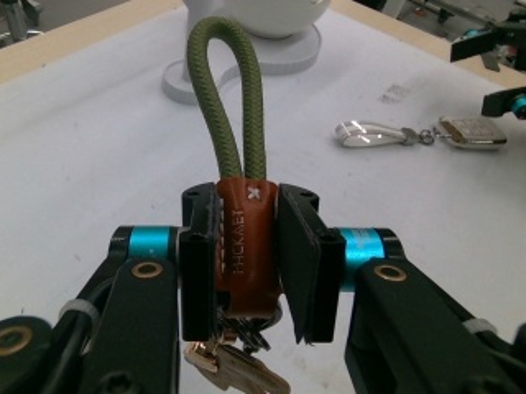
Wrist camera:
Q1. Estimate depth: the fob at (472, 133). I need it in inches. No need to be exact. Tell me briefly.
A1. From where the picture was taken, the fob at (472, 133) is about 14 inches away.

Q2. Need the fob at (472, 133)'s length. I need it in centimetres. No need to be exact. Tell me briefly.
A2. The longest visible dimension of the fob at (472, 133) is 6 centimetres.

